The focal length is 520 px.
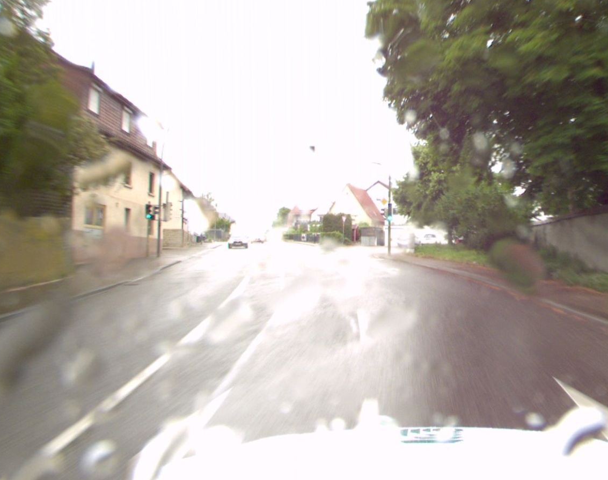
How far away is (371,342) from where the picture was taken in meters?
7.09

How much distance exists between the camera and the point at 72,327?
9922mm

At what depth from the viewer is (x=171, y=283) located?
16.7 metres

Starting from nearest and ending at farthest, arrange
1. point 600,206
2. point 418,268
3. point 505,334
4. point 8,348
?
point 505,334 < point 8,348 < point 600,206 < point 418,268

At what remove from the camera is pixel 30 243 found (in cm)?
1728

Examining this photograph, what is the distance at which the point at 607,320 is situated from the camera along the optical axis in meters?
7.40

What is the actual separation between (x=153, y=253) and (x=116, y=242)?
15.7 ft

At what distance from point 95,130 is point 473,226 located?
55.5 feet

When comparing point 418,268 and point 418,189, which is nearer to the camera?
point 418,268

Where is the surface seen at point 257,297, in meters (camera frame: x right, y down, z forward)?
(-0.92, 1.35, 12.82)

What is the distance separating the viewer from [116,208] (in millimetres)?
29018

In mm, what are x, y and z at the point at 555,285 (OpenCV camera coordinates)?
(6425, 1147, 12183)

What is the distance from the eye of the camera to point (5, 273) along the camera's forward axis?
15790 mm

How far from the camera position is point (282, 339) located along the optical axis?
25.4 feet

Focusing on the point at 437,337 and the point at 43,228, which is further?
the point at 43,228

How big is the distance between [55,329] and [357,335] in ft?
17.1

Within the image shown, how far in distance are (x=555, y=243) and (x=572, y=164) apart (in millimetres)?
7302

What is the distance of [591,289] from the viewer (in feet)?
37.3

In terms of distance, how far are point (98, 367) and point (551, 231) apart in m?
20.6

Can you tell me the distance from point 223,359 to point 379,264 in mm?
17210

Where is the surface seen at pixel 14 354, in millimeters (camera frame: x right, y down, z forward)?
(-3659, 1491, 7905)

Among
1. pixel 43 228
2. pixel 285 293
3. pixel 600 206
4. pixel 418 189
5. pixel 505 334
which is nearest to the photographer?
pixel 505 334

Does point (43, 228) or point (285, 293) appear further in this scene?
point (43, 228)
